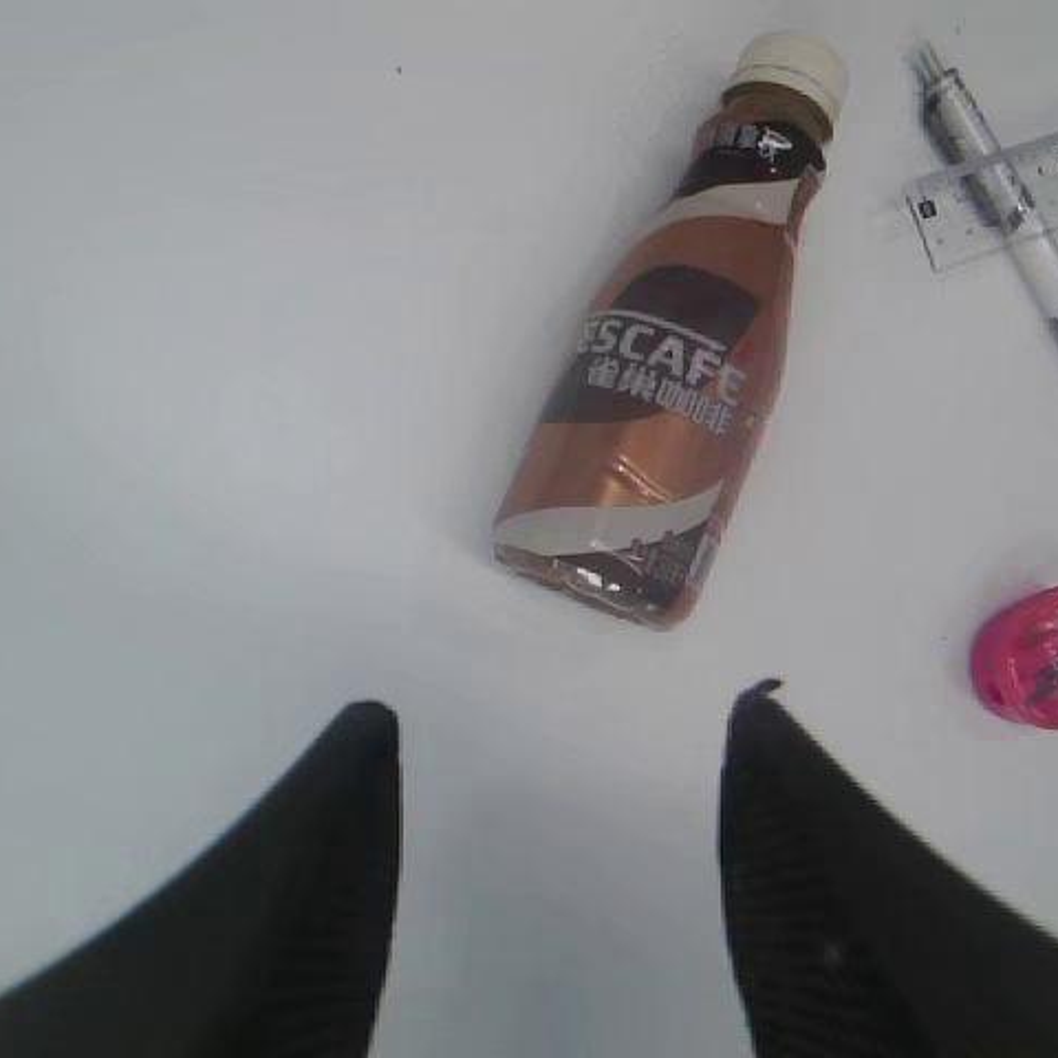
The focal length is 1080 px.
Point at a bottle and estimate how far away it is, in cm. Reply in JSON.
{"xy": [627, 483], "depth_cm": 26.3}
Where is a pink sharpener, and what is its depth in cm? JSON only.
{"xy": [1050, 671], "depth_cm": 32.0}
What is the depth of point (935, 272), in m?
0.342
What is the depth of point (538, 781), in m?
0.312
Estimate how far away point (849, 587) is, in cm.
33.0
